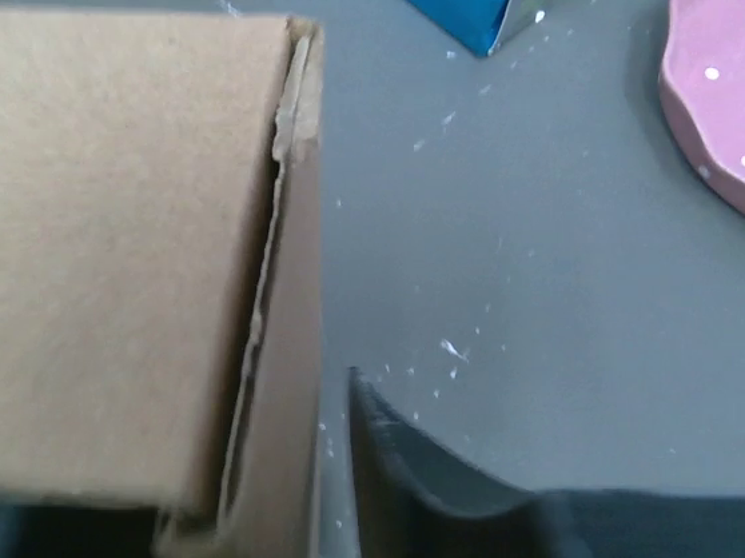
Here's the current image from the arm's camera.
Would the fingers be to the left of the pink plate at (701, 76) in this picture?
yes
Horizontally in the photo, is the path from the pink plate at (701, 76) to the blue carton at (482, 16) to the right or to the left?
left
